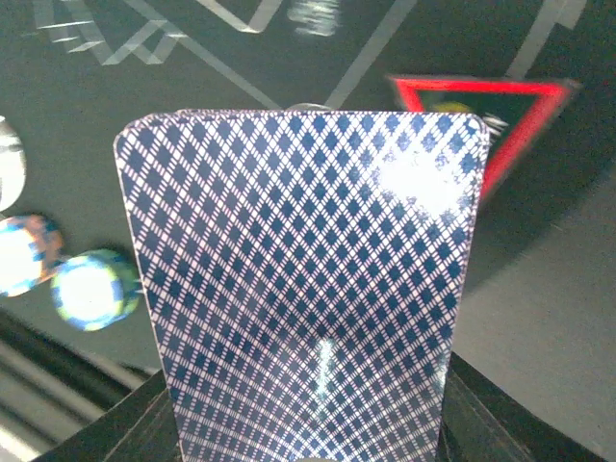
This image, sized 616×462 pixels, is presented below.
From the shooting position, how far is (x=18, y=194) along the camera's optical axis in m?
0.216

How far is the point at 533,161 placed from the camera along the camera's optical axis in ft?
0.509

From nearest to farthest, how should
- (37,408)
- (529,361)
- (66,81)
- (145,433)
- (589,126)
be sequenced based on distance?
(145,433) < (589,126) < (529,361) < (66,81) < (37,408)

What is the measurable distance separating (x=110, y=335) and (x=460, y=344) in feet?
0.628

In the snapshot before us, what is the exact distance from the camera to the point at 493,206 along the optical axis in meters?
0.162

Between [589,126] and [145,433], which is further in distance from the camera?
[589,126]

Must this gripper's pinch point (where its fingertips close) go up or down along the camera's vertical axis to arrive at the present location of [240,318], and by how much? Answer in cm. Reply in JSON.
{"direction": "up", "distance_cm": 1.7}

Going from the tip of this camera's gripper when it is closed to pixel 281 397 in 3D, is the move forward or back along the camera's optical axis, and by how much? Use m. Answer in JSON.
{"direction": "back", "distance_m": 0.020}

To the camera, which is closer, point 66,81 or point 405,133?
point 405,133

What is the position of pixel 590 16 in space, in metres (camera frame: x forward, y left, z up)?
(0.143, -0.110, 0.083)

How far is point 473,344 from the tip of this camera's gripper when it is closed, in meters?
0.111

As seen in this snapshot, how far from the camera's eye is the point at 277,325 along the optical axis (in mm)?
71

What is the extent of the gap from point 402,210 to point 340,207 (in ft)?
0.035

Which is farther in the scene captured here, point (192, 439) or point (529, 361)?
point (529, 361)

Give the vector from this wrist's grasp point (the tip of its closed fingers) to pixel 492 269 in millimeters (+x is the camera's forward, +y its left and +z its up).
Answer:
(70, -80, 17)

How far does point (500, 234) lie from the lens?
163 mm

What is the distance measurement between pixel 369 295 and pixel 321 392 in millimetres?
23

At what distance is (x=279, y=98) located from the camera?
6.87 inches

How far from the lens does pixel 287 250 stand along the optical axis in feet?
0.218

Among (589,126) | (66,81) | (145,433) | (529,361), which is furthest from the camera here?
(66,81)

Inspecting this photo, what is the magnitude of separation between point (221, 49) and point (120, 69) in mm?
56

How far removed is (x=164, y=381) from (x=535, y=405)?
0.575 ft

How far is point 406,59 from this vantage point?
0.160m

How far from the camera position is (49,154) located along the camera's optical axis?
0.207 m

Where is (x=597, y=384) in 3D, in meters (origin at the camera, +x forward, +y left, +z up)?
(0.165, -0.130, -0.068)

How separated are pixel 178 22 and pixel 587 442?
273 millimetres

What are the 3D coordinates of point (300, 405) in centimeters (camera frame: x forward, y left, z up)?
(7.7, 0.1, -3.5)
